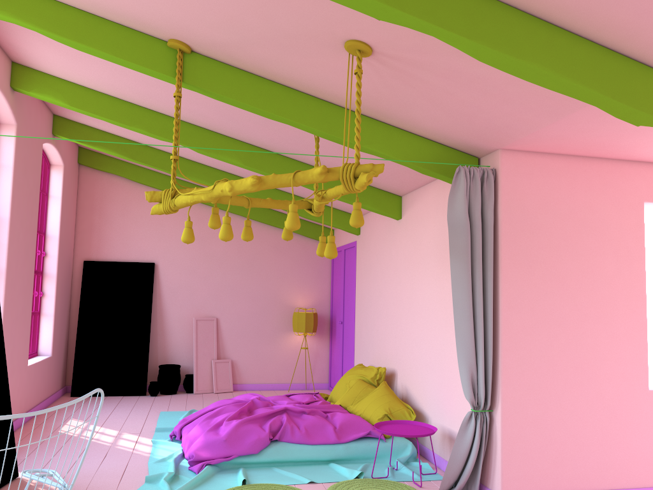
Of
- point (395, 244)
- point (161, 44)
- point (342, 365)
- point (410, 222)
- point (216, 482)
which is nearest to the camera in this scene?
point (161, 44)

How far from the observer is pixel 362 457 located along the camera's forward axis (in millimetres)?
5728

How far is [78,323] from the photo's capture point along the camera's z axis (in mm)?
9269

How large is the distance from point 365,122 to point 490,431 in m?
2.80

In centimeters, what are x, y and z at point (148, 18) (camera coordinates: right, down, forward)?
(-133, -174, 423)

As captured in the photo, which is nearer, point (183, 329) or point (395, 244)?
point (395, 244)

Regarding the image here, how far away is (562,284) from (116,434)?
5.20m

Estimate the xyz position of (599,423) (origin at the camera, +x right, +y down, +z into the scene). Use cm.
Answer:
(229, 145, 475)

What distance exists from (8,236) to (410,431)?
4812mm

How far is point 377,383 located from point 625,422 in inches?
114

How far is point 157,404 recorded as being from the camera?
856cm

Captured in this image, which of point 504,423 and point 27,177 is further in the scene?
point 27,177

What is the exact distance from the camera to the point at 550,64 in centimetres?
295

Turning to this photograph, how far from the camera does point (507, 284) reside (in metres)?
4.66

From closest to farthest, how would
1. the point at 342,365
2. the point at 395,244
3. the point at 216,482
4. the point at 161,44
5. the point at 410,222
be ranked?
the point at 161,44
the point at 216,482
the point at 410,222
the point at 395,244
the point at 342,365

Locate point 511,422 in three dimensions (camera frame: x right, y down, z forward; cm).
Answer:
(150, 138, 457)

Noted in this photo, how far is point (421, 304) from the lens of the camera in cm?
627

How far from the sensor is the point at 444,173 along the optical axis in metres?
4.97

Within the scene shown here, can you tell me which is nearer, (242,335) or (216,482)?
(216,482)

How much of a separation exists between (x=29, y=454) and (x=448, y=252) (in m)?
4.71

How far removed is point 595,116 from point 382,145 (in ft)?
5.52

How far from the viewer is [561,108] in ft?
12.5

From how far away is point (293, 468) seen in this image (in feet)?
17.9
